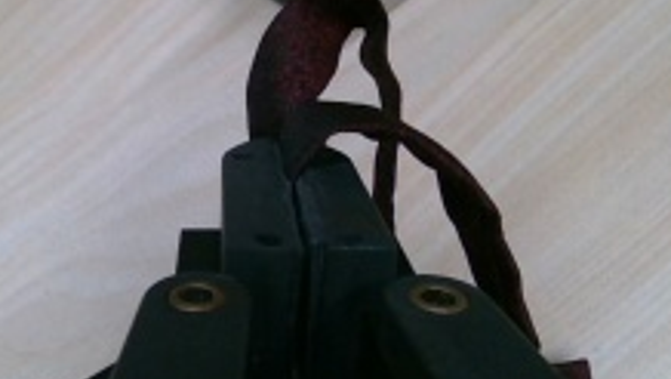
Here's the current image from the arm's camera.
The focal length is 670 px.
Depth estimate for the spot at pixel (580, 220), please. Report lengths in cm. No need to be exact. Roughly 21 cm
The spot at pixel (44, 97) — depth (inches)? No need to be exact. Roughly 8 in
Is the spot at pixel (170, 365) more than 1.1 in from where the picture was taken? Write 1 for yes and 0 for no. 1
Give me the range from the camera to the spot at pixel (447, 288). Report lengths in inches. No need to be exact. Roughly 3 in
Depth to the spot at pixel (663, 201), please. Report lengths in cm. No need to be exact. Roughly 21 cm
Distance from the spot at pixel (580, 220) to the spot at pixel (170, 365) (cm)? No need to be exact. Roughly 17 cm
